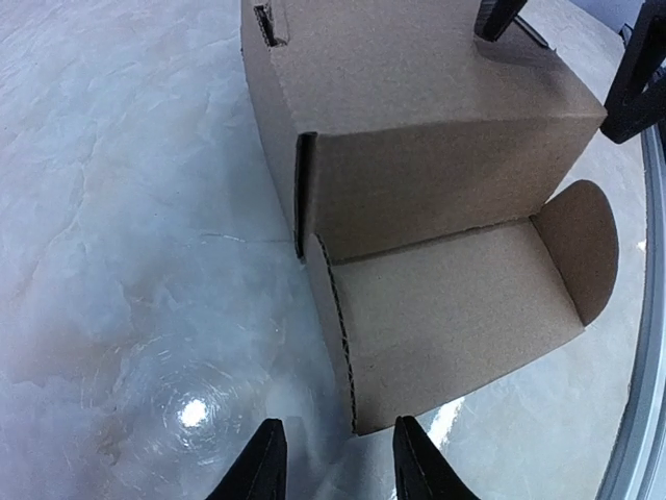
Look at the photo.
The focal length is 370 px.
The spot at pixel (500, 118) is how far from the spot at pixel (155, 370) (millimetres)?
approximately 131 millimetres

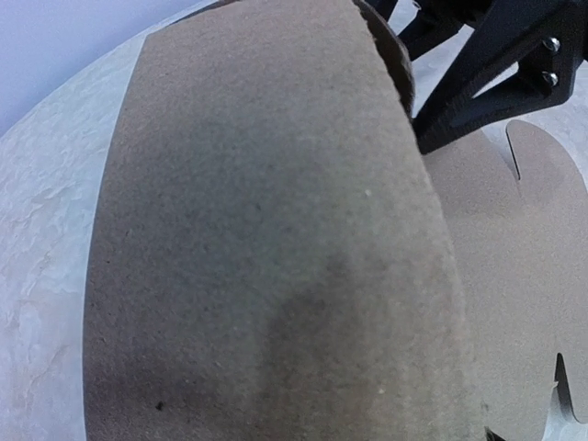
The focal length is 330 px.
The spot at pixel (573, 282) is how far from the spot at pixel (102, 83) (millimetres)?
approximately 460 millimetres

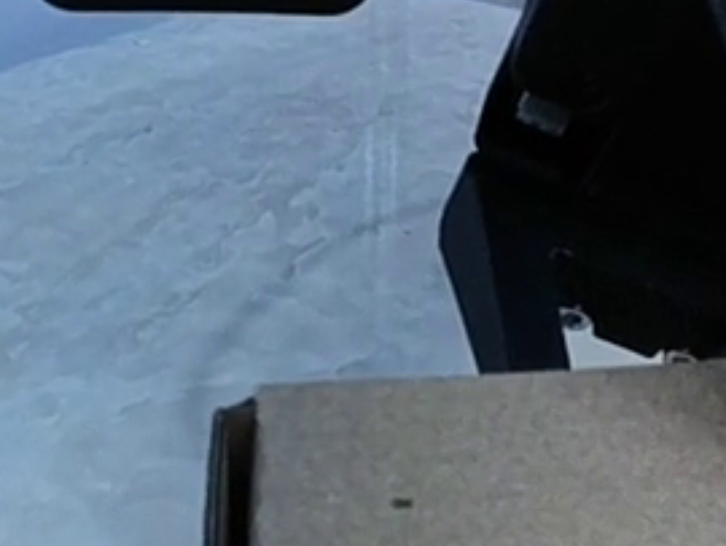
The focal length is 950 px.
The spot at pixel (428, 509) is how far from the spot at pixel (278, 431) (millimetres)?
approximately 14 millimetres

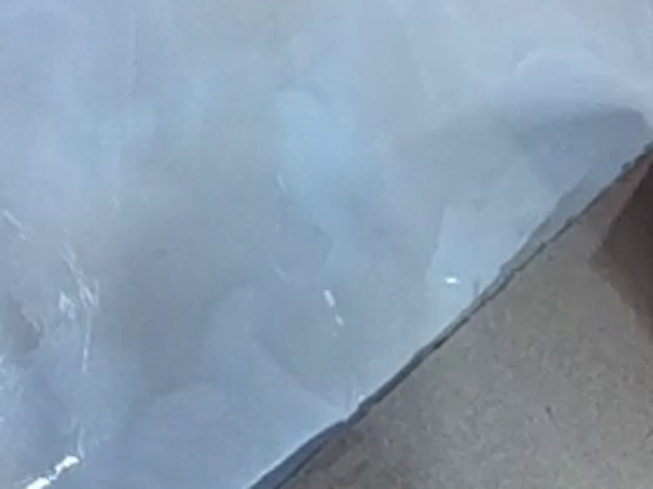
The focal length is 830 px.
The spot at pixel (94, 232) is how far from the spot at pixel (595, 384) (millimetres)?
approximately 69 millimetres

